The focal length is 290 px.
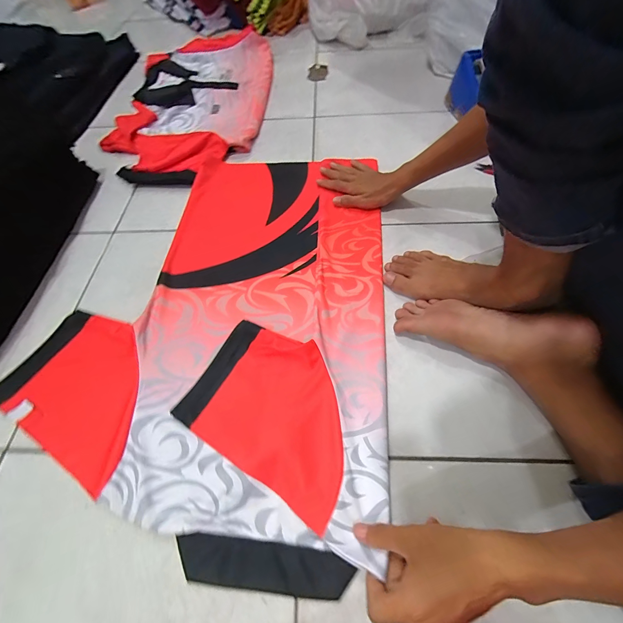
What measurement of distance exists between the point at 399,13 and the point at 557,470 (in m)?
1.363

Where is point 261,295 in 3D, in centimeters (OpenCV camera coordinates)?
(-8.5, -2.7, 49.1)

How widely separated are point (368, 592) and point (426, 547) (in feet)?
0.237

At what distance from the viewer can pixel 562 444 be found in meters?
0.357

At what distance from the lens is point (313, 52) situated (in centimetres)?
96.5

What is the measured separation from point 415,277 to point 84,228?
659 millimetres

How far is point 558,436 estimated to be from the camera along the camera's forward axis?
360 millimetres

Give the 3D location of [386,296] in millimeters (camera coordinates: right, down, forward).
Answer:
(123, -25, 474)

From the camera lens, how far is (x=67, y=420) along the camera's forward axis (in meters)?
0.404

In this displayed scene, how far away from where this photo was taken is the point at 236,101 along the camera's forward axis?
0.782m

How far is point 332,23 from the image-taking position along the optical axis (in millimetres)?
956

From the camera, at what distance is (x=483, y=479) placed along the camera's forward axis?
343mm

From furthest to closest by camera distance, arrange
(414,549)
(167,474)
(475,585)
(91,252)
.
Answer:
1. (91,252)
2. (167,474)
3. (414,549)
4. (475,585)

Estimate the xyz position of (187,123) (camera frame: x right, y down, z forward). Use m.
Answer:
(-0.324, -0.492, 0.756)

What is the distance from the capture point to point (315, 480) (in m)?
0.343

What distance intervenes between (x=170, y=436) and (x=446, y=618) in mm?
344

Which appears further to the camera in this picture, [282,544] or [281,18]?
[281,18]

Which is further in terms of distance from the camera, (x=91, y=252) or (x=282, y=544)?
(x=91, y=252)

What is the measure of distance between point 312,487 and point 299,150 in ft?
2.259

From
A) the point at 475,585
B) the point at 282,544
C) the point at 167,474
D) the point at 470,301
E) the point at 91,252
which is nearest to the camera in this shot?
the point at 475,585

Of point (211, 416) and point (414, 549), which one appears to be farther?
point (211, 416)

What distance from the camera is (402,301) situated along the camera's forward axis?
46.5 cm

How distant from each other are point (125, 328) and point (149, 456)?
203 millimetres
